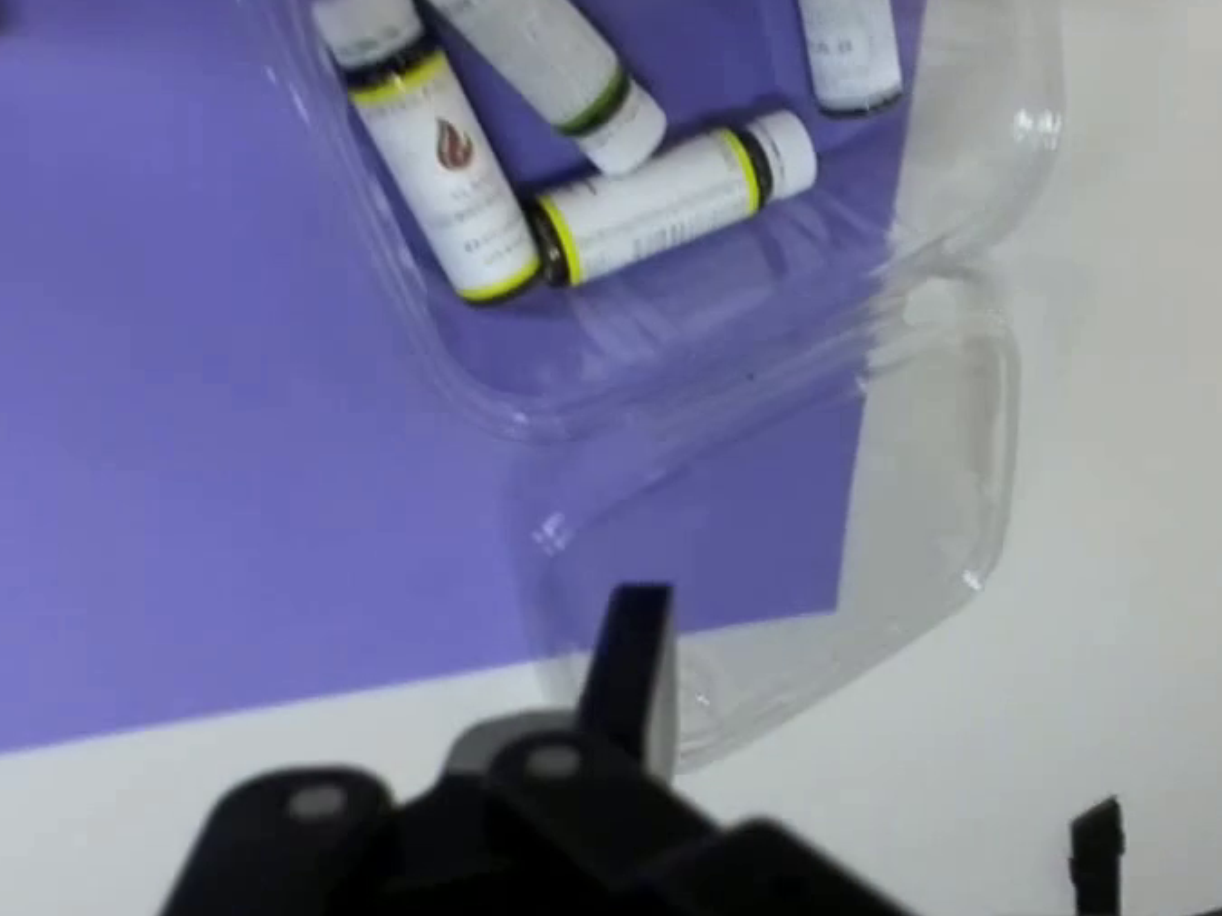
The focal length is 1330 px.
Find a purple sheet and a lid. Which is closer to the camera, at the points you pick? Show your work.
Purple sheet: at (62, 487), depth ≈ 32.1 cm
Lid: at (915, 373), depth ≈ 44.1 cm
Comparison: 32.1 < 44.1
Closer: purple sheet
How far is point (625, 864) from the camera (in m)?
0.100
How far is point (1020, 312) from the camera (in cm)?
45.4
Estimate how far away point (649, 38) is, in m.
0.345
